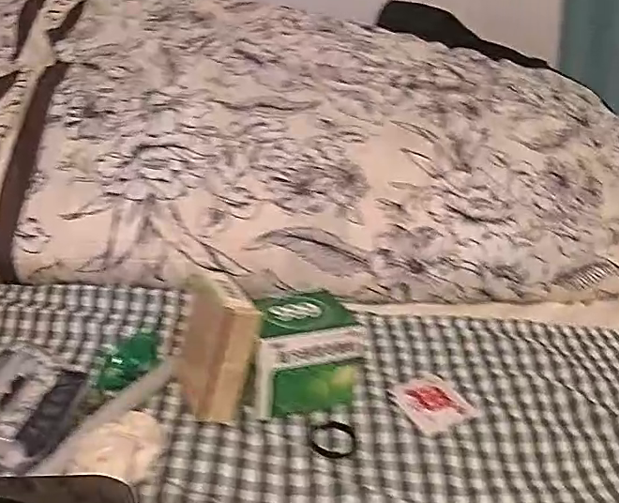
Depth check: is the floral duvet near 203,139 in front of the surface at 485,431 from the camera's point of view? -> no
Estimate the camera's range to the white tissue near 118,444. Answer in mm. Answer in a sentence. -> The white tissue near 118,444 lies at roughly 363 mm from the camera.
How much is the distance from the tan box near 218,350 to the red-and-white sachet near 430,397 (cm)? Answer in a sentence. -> As the crow flies, the tan box near 218,350 to the red-and-white sachet near 430,397 is 20.0 cm.
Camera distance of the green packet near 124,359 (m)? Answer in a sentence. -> In this image, the depth of the green packet near 124,359 is roughly 0.480 m.
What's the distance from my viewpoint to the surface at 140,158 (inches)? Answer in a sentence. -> The z-distance from the camera to the surface at 140,158 is 25.4 in.
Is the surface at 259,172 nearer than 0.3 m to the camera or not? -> no
